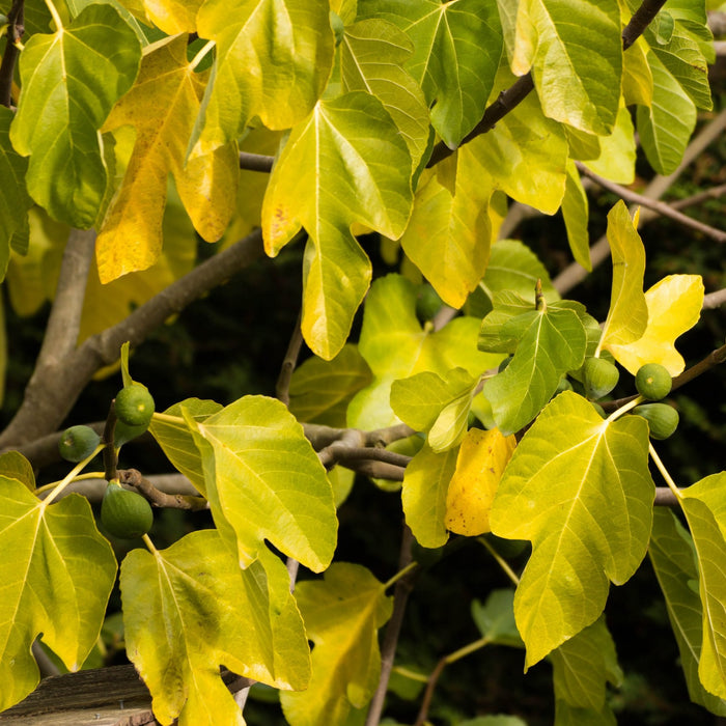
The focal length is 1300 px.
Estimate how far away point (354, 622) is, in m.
1.007
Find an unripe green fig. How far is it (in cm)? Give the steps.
Position in the image: (126, 512)
Endpoints: (106, 489), (145, 533)
Apparent size = √((145 - 106)² + (533 - 489)²) = 59 px
Physical size ≈ 3.1 cm
Distance = focal length × physical size / apparent size = 1300 × 3.1 / 59 = 68.3 cm
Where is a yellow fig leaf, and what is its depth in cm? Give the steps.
Position in the image: (159, 158)
Endpoints: (146, 268), (182, 35)
Apparent size = √((182 - 146)² + (268 - 35)²) = 236 px
Physical size ≈ 13.3 cm
Distance = focal length × physical size / apparent size = 1300 × 13.3 / 236 = 73.3 cm
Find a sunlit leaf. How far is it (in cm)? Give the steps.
Position in the image: (575, 515)
Endpoints: (537, 661), (593, 408)
Apparent size = √((593 - 537)² + (661 - 408)²) = 259 px
Physical size ≈ 14.1 cm
Distance = focal length × physical size / apparent size = 1300 × 14.1 / 259 = 70.8 cm
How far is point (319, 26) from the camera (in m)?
0.637
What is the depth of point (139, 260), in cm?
73.6
